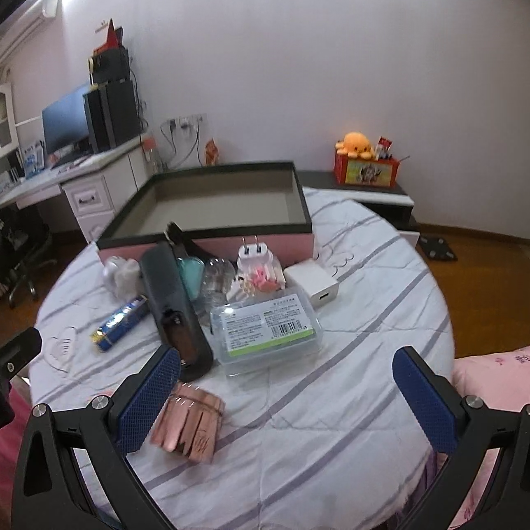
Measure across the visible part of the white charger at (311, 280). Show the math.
True size ≈ 5.9 cm
Edges: (292, 265), (334, 298)
Apparent size = √((334 - 292)² + (298 - 265)²) = 53 px
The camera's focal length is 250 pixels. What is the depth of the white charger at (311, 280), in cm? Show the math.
Depth = focal length · true size / apparent size = 250 · 5.9 / 53 = 27.8 cm
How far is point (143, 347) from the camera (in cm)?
22.2
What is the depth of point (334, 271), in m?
0.305
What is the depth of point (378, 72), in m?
0.991
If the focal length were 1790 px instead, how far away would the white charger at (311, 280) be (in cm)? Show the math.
Depth = focal length · true size / apparent size = 1790 · 5.9 / 53 = 199.3 cm
